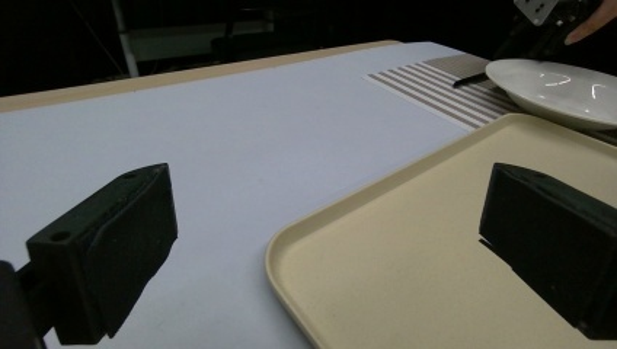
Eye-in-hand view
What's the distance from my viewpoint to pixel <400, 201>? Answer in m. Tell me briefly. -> Seen from the camera, pixel <400, 201> lies at a depth of 0.255 m.
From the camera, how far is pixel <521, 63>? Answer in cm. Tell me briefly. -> From the viewpoint of this photo, pixel <521, 63> is 48.0 cm away.
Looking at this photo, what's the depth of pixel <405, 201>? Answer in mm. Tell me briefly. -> Measured from the camera, pixel <405, 201> is 256 mm away.
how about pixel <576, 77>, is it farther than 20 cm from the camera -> yes
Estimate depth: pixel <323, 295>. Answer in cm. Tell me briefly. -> Pixel <323, 295> lies at roughly 18.7 cm from the camera.
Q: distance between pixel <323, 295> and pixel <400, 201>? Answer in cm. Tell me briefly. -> A straight line from pixel <323, 295> to pixel <400, 201> would be 10.8 cm long.
